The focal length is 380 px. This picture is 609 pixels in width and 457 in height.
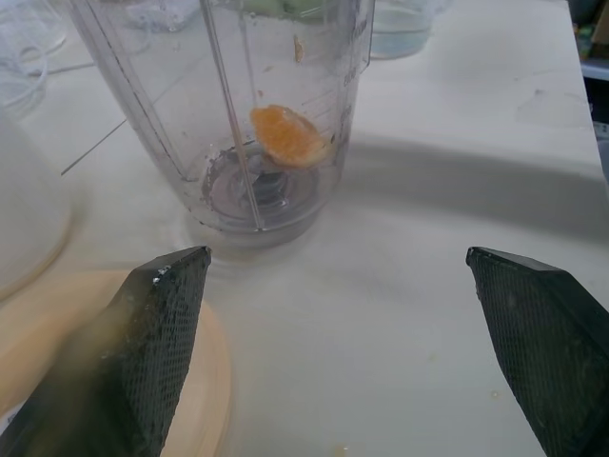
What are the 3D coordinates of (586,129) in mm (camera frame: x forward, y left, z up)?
(300, -231, 82)

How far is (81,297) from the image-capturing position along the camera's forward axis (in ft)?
0.636

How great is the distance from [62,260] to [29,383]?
84mm

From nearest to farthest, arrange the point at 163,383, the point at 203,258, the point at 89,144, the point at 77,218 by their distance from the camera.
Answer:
the point at 163,383, the point at 203,258, the point at 77,218, the point at 89,144

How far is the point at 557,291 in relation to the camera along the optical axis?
67 mm

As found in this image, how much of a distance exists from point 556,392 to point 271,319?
0.142m

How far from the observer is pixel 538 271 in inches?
2.90

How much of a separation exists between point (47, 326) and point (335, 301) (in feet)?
0.475

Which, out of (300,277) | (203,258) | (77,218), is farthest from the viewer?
(77,218)

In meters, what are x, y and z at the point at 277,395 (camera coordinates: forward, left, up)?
(0.165, 0.012, -0.073)

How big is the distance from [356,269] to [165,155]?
11.6 cm

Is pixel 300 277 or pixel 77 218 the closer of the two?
pixel 300 277

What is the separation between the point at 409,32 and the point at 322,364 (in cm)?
38.5

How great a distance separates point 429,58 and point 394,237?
264mm

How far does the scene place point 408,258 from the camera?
0.700ft

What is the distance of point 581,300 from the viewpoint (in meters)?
0.065

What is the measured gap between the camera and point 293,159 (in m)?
0.202

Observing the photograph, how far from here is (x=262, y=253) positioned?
222 mm

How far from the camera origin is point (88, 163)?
0.972ft

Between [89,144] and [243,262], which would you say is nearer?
[243,262]

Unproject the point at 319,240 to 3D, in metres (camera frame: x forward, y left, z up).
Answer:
(0.228, -0.010, -0.007)

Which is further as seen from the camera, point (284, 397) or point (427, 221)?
point (427, 221)

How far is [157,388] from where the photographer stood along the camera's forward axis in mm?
65
